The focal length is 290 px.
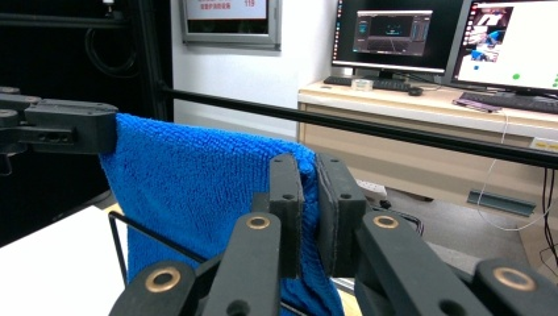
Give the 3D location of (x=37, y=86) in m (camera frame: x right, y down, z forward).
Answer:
(-1.002, -0.302, 1.180)

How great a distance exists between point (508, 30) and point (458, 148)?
2.501 feet

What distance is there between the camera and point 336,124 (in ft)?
3.38

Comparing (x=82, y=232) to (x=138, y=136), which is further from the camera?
(x=82, y=232)

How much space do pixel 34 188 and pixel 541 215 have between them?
2159 mm

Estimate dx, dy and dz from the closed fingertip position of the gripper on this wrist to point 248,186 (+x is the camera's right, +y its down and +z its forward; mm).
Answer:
(-23, 5, 19)

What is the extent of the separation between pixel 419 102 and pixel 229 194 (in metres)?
1.27

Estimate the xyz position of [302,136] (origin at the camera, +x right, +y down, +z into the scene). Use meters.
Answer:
(0.130, -0.120, 1.538)

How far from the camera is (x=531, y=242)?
132.3 cm

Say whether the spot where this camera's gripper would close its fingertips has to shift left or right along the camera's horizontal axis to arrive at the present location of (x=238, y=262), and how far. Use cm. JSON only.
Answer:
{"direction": "left", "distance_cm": 1.7}

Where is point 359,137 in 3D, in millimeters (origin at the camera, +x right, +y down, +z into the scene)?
(395, -101, 1373)

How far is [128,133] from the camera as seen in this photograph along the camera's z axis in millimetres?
161

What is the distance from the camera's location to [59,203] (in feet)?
4.74

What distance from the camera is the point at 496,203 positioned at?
45.24 inches

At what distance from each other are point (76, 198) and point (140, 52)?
846mm

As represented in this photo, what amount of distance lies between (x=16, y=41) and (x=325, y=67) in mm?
1406

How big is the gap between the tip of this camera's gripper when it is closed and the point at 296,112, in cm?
101.3

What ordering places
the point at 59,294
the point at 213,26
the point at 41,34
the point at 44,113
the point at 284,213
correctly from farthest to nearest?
the point at 213,26, the point at 41,34, the point at 59,294, the point at 44,113, the point at 284,213

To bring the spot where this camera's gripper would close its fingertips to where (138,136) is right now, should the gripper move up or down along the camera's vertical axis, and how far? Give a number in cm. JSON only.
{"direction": "up", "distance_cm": 2.1}

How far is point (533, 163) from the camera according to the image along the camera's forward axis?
0.78 metres

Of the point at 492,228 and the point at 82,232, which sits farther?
the point at 492,228

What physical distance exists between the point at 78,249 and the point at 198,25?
137.7 centimetres

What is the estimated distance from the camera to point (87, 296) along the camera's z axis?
437mm

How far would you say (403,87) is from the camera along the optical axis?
1.43m

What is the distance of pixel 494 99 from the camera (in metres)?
1.20

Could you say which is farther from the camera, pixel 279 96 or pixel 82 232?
pixel 279 96

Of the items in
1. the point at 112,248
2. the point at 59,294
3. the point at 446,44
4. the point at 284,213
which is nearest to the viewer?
the point at 284,213
